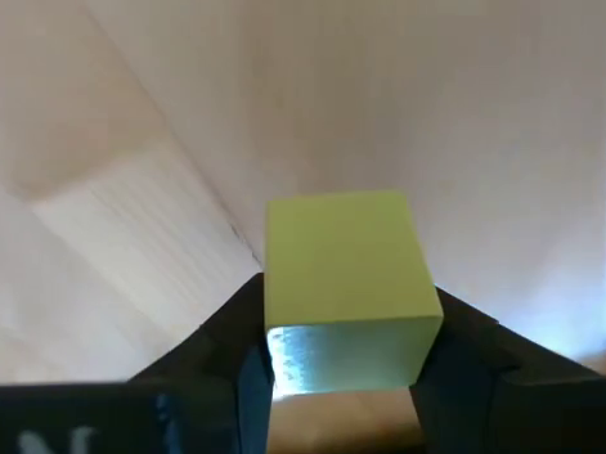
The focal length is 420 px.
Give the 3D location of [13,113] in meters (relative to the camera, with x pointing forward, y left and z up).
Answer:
(0.089, 0.064, 0.025)

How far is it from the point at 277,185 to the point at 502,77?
5.5 cm

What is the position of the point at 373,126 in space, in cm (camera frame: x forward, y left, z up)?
(9.5, -1.6, 2.3)

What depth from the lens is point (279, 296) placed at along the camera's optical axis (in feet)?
0.248

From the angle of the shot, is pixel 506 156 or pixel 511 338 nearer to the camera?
pixel 511 338

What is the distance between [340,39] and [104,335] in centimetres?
11.9

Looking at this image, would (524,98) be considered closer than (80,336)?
Yes

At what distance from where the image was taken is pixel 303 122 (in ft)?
0.307

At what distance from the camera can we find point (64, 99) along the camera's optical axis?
0.289 ft

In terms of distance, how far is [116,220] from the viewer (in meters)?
0.109

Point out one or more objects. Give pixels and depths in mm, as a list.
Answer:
- light green block (346, 304): 74 mm

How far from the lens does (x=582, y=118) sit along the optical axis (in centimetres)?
9.5

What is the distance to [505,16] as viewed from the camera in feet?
0.266

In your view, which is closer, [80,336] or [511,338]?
[511,338]

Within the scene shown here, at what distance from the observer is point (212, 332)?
0.237 feet

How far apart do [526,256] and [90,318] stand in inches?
5.34

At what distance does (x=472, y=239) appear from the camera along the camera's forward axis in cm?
11.7

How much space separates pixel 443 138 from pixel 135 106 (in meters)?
0.069
